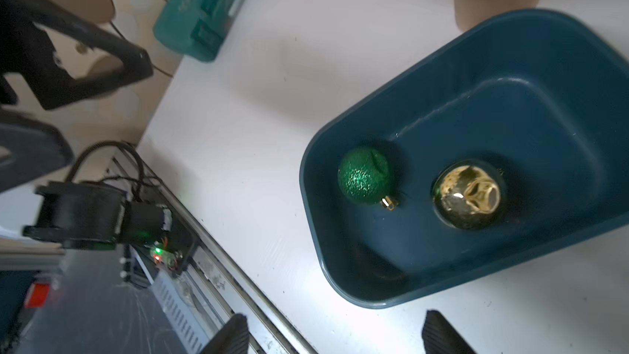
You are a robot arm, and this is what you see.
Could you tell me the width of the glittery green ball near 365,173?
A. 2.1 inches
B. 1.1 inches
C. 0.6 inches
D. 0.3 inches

A

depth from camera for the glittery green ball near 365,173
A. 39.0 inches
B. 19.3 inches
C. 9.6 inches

C

